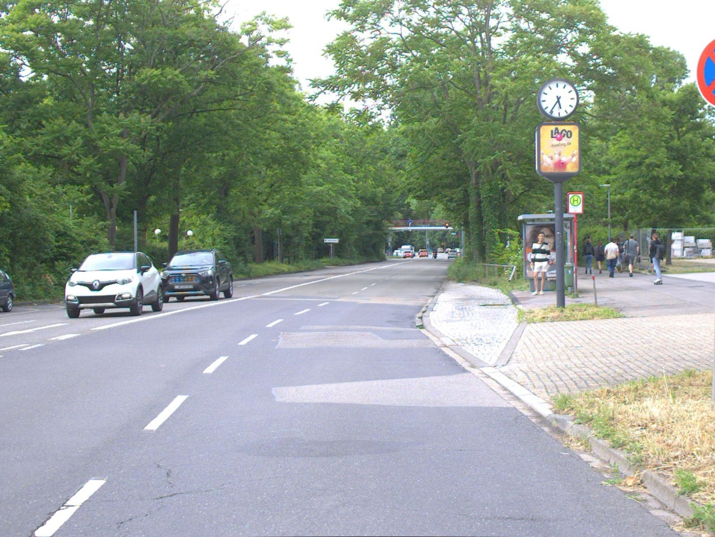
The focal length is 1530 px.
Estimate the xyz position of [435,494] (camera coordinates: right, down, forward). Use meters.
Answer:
(0.51, 1.47, 10.03)

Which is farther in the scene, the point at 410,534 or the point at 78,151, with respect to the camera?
the point at 78,151

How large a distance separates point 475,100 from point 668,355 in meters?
50.2

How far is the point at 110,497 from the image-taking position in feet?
31.9

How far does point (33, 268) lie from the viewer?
51.9 meters

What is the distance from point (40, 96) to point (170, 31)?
6.25 metres

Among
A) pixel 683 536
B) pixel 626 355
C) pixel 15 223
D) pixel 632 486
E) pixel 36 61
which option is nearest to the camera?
pixel 683 536

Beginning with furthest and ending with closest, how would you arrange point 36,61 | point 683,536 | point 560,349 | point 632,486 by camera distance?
point 36,61 → point 560,349 → point 632,486 → point 683,536

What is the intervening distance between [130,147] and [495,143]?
16410 mm

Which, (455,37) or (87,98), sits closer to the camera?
(87,98)

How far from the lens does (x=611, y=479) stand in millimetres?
10683

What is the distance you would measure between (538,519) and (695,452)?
182 centimetres

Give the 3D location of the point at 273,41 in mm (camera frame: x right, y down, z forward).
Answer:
(-3726, -9994, 67947)

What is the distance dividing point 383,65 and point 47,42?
16159mm

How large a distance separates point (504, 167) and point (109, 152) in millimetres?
17296

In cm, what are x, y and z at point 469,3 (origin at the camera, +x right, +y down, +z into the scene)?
(549, -1282, 7457)

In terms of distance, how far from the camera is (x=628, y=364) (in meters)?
20.0

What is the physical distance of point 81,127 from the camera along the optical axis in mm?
63215

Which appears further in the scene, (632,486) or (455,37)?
(455,37)

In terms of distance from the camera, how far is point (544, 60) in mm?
66244

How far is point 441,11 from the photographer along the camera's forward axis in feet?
227

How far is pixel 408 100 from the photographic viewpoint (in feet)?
236

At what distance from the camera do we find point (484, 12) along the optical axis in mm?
70842
